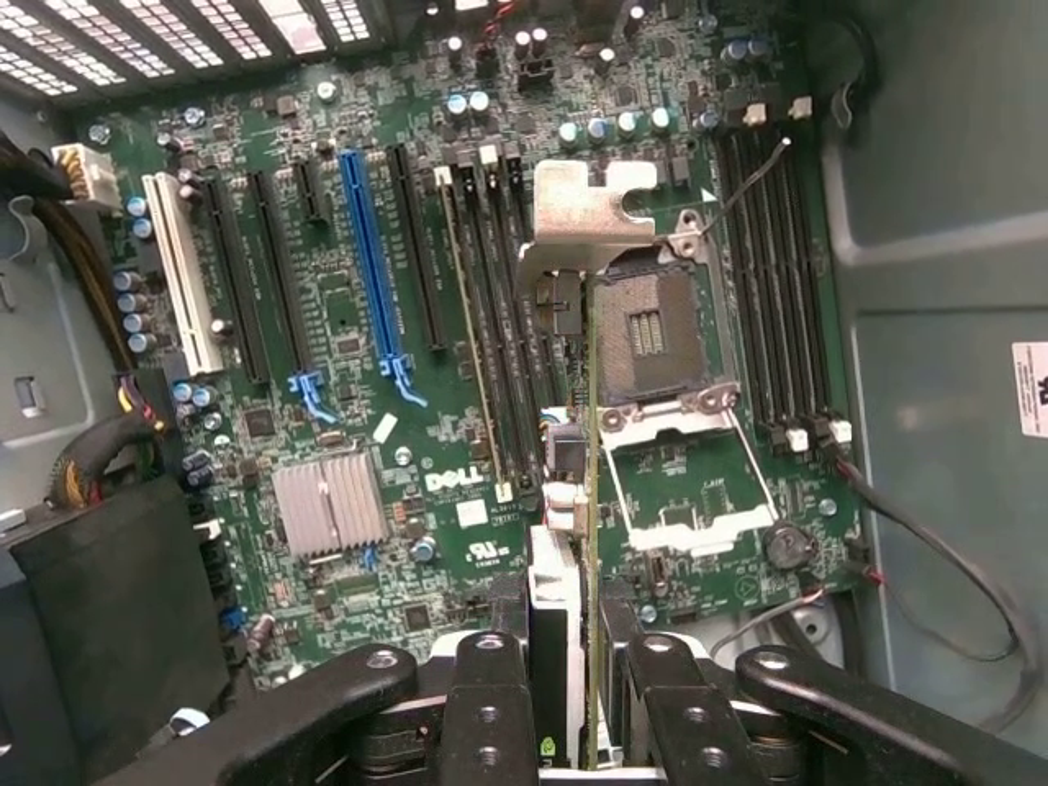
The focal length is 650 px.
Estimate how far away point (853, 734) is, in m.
0.088
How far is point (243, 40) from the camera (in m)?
0.248
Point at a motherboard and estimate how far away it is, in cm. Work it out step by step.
Position in the image: (383, 400)
Endpoints: (171, 394), (829, 268)
Span in the image = √((829 − 171)² + (394 − 268)²) = 670 px
Actual span ≈ 30.3 cm
Depth = focal length × actual span / span in the image = 650 × 30.3 / 670 = 29.4 cm
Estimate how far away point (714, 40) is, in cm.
28.3
